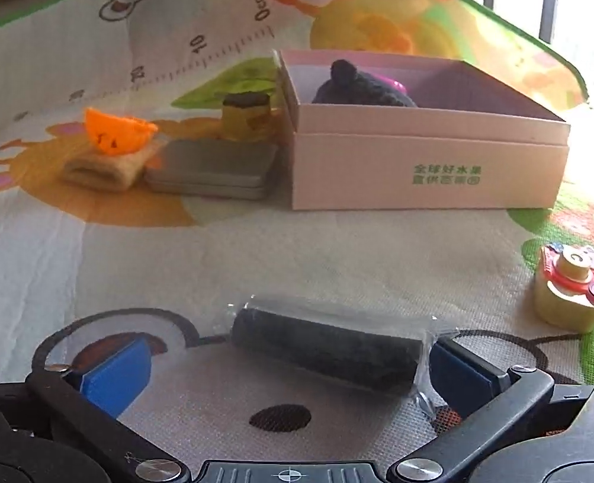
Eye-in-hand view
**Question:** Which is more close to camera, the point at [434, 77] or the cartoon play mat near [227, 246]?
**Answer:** The cartoon play mat near [227, 246] is closest.

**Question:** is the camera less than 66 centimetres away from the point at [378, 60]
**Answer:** yes

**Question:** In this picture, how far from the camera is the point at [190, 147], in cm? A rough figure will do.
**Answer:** Its depth is about 32 centimetres.

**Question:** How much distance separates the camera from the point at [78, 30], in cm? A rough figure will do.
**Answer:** It's 62 centimetres away.

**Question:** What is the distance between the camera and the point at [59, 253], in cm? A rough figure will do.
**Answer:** Its depth is about 23 centimetres.

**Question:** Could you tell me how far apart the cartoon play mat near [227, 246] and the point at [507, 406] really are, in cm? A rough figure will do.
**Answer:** I get 19 centimetres.

